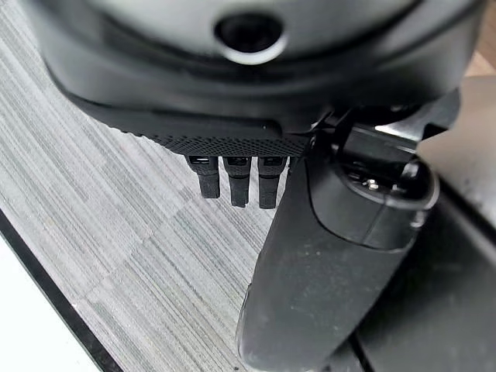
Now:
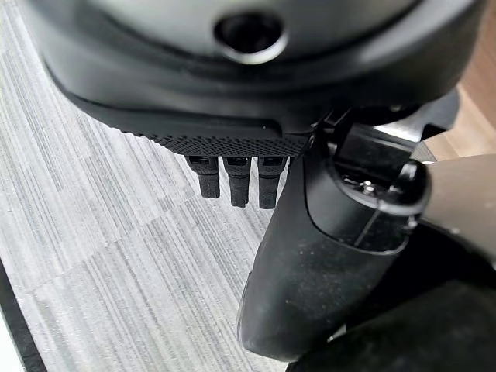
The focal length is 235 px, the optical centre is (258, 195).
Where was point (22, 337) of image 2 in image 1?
[86, 337]
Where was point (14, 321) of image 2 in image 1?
[74, 325]
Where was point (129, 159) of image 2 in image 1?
[142, 159]
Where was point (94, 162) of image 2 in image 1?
[111, 168]
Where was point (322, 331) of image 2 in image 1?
on the gripper
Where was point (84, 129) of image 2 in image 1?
[93, 138]
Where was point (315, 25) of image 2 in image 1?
on the gripper
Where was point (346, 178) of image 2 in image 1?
on the gripper
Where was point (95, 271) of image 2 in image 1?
[137, 267]
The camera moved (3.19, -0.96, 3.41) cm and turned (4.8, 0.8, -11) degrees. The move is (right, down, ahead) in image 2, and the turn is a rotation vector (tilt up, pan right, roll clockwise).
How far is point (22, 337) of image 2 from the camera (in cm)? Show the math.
Match in image 1: (86, 337)
Lens distortion: too large to triangulate
Estimated depth ≈ 57.2 cm
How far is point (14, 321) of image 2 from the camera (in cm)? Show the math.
Match in image 1: (74, 325)
Lens distortion: too large to triangulate
Estimated depth ≈ 57.7 cm
